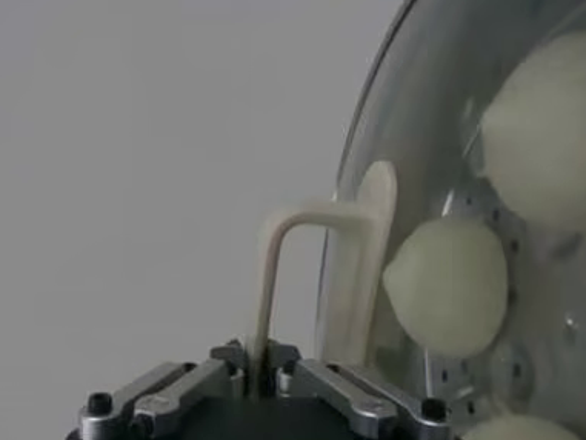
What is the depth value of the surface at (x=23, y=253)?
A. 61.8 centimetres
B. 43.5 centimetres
B
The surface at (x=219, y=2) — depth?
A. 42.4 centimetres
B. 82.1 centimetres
A
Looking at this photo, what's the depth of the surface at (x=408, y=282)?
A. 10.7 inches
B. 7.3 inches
A
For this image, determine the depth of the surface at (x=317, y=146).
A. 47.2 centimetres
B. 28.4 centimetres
A
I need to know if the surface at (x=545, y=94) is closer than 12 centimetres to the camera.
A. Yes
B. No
B
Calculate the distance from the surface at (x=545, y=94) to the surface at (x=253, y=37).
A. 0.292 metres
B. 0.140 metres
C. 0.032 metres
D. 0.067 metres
A
